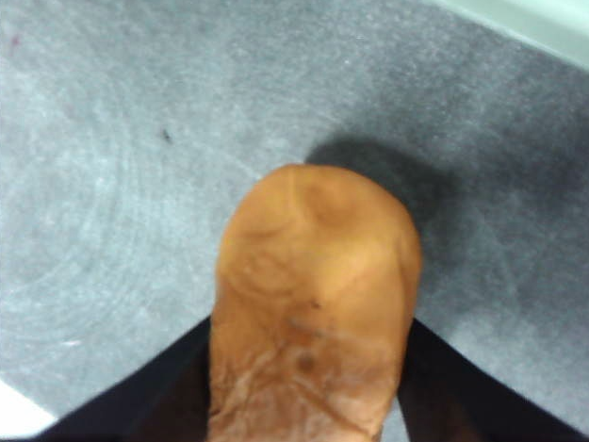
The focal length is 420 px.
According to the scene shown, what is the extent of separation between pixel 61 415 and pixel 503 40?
219mm

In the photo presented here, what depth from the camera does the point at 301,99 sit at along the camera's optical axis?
125mm

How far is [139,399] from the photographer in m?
0.08

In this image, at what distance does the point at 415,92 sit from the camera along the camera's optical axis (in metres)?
0.12

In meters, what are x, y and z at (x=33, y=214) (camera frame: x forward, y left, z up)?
(0.166, 0.100, 0.003)

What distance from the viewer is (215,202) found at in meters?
0.14

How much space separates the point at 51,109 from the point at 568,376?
0.613 feet

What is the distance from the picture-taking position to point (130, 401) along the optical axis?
0.08 meters

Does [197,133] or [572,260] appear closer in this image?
[572,260]

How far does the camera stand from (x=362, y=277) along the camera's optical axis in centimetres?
8.8

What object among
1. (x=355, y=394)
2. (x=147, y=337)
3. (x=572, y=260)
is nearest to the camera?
(x=355, y=394)

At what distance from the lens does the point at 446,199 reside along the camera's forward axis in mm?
119

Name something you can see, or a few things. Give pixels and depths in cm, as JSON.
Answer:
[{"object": "potato", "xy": [316, 270], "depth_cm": 9.0}]

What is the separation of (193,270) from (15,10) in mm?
109

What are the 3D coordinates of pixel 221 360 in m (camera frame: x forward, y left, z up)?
(0.094, 0.016, -0.031)

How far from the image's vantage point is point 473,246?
0.12 m

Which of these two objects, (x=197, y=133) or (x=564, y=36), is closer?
(x=564, y=36)

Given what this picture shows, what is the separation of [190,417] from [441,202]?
3.33 inches
